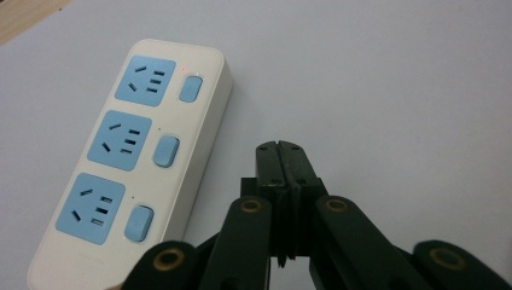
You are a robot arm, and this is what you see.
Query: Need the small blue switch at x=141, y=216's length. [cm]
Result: 1.8 cm.
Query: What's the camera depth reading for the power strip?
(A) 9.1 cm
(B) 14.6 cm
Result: (B)
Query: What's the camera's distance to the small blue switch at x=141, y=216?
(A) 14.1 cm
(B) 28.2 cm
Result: (A)
